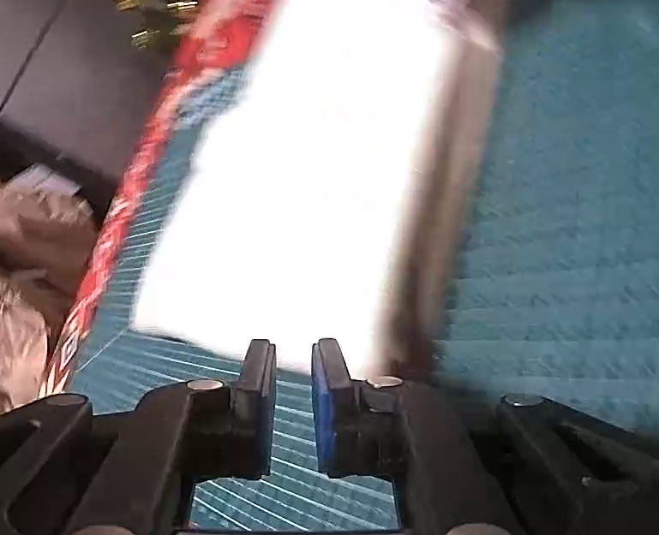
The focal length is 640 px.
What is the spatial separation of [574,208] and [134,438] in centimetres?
14.5

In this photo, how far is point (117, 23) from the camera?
168.2 centimetres

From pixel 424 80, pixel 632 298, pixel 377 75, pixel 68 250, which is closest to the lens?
pixel 632 298

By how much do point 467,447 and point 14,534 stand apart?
0.201 feet

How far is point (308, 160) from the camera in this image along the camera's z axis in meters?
0.294

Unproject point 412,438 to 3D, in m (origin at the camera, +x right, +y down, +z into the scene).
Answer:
(0.012, 0.025, 0.091)

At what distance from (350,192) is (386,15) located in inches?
3.91

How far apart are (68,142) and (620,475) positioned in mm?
1740

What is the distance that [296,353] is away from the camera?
0.242m

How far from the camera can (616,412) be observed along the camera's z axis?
0.478ft

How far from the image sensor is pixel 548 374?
16.7 centimetres

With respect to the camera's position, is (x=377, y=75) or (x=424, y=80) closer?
(x=424, y=80)

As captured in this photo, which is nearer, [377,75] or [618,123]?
[618,123]

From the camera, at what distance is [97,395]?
1.362ft

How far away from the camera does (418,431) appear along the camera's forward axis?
0.094 meters

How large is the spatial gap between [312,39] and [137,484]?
12.39 inches

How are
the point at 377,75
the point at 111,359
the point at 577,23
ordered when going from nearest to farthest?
1. the point at 577,23
2. the point at 377,75
3. the point at 111,359

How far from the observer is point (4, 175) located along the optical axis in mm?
1582

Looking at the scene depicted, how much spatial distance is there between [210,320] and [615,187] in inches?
7.65

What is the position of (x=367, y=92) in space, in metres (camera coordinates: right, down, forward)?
(0.017, -0.078, 0.279)

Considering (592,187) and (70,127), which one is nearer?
(592,187)

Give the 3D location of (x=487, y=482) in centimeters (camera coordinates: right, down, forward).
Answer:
(2.1, 2.8, 7.8)

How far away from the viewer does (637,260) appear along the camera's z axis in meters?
0.158
